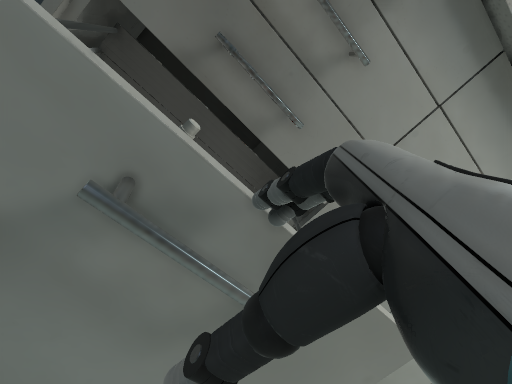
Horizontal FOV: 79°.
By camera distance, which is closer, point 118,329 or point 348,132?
point 118,329

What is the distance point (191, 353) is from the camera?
4.73 inches

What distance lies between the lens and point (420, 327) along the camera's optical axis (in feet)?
0.204

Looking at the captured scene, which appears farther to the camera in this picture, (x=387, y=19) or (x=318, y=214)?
(x=318, y=214)

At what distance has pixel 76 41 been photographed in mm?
185

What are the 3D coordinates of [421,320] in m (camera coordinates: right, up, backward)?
(0.033, -0.026, -0.062)

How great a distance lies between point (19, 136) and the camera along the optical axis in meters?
0.196

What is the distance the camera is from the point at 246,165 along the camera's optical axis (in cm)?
77.8

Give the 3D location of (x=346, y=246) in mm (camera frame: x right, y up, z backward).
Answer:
(24, -14, -81)

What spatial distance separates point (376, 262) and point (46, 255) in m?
0.245

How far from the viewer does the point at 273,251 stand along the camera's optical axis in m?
0.262

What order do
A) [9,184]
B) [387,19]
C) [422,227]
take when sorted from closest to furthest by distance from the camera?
[422,227]
[9,184]
[387,19]

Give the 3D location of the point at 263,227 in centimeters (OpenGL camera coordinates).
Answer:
(0.6, -2.9, -25.0)

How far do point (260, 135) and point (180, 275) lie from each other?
0.371m

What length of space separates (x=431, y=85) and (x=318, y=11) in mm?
258

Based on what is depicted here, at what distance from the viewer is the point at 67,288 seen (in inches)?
9.80

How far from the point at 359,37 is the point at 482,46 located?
0.780ft

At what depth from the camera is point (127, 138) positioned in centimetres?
20.5

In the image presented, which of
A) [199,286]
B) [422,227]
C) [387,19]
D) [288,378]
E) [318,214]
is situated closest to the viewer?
[422,227]

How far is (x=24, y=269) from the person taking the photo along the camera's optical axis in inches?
9.30

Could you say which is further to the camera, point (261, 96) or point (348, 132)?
point (348, 132)

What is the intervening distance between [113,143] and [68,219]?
0.225 ft

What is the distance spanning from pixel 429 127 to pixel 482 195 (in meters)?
0.644
